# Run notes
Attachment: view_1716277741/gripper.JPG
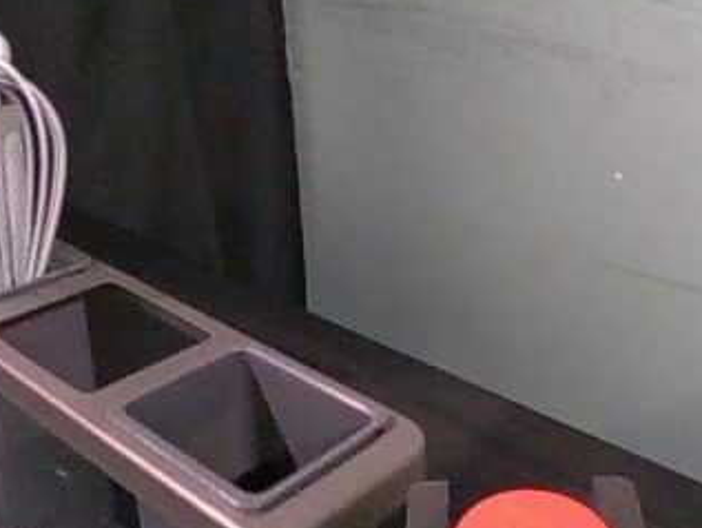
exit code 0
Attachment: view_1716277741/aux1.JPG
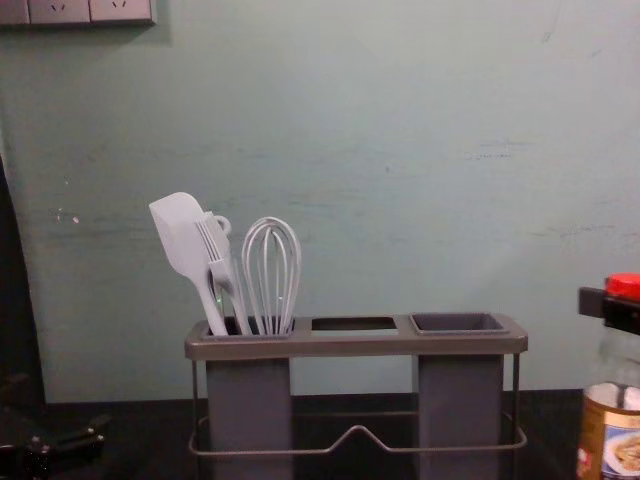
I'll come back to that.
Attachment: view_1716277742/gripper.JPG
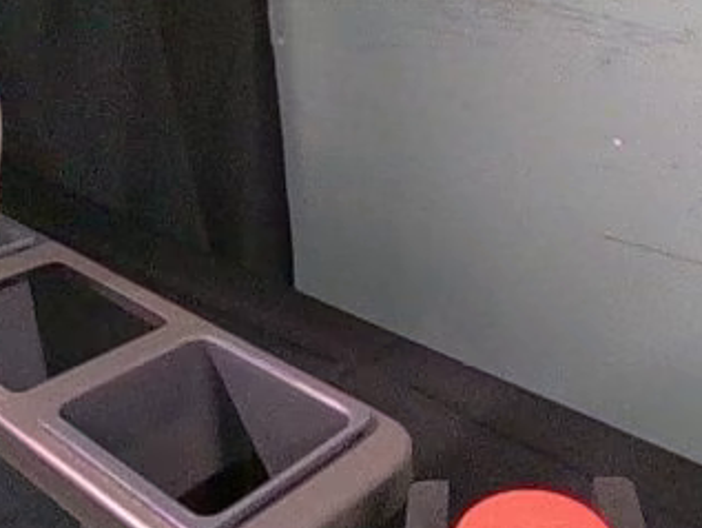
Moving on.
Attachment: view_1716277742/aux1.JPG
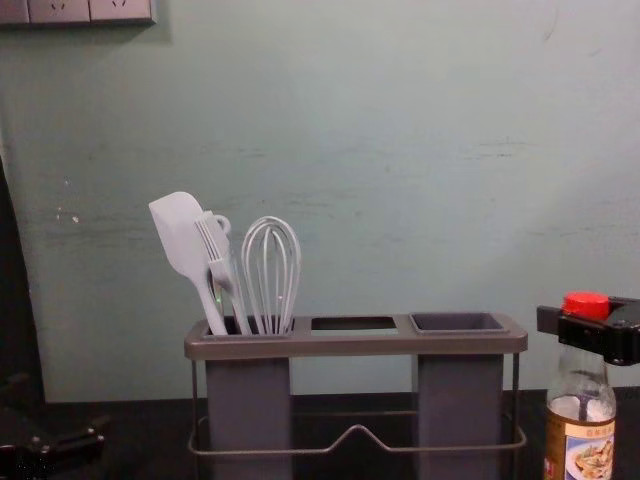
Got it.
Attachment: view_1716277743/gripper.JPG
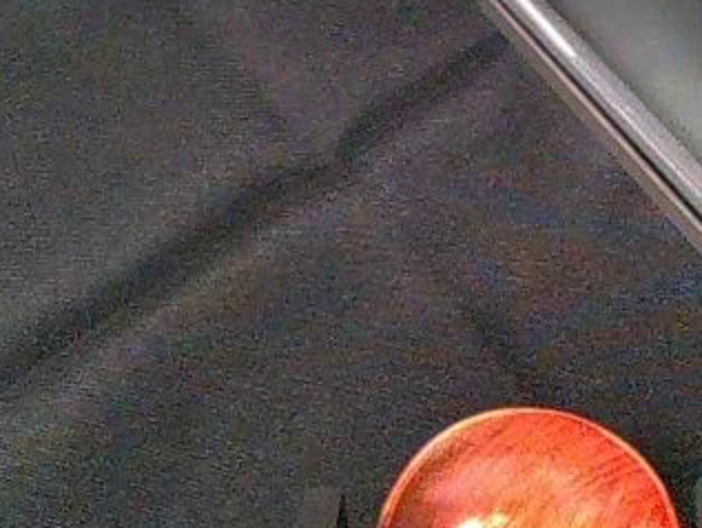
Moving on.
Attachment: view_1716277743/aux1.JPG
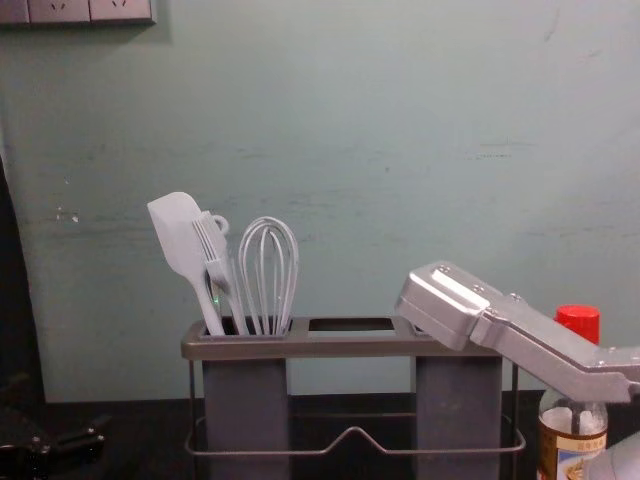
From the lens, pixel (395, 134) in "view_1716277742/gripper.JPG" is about 89.3 centimetres away.
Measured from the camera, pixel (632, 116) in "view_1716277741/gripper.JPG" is 72.9 centimetres away.
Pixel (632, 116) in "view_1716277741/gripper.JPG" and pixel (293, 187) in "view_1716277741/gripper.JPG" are 43.6 centimetres apart.
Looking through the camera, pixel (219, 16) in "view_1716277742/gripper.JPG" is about 90.7 centimetres away.
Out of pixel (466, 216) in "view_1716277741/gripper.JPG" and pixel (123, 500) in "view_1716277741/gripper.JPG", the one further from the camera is pixel (466, 216) in "view_1716277741/gripper.JPG".
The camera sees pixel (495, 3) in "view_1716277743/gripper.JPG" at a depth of 23.4 centimetres.
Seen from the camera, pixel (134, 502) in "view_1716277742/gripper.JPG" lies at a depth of 19.4 centimetres.
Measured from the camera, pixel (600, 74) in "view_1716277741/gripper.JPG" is 73.5 centimetres away.
